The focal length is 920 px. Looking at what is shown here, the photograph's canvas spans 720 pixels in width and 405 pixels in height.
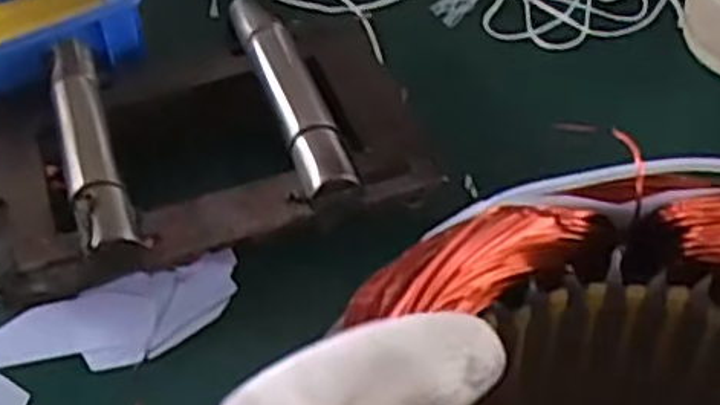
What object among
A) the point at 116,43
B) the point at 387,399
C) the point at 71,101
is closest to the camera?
the point at 387,399

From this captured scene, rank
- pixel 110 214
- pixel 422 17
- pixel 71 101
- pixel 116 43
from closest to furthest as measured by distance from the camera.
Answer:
1. pixel 110 214
2. pixel 71 101
3. pixel 116 43
4. pixel 422 17

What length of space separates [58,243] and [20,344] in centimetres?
4.6

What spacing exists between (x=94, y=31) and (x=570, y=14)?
10.16 inches

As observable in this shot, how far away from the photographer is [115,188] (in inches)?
15.14

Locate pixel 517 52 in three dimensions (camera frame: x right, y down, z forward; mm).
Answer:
(85, -81, 504)

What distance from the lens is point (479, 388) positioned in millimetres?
153

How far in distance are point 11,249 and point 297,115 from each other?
0.442ft

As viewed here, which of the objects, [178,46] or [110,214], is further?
[178,46]

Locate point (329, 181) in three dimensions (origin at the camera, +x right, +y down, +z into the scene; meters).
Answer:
(-0.013, -0.009, 0.380)

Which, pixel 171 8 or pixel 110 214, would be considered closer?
pixel 110 214

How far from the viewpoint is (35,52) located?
0.449 meters

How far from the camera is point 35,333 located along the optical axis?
0.400 meters

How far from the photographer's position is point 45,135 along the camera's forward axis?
17.00 inches

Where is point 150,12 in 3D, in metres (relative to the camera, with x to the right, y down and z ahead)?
(-0.125, -0.113, 0.551)

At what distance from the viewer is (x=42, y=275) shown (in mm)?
379

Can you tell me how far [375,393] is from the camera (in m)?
0.144

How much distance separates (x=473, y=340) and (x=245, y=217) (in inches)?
9.73

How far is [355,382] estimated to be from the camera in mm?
143

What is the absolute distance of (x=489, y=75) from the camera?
1.593ft

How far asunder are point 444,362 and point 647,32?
406 millimetres

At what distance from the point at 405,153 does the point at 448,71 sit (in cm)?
10.5

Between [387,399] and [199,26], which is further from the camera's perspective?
[199,26]
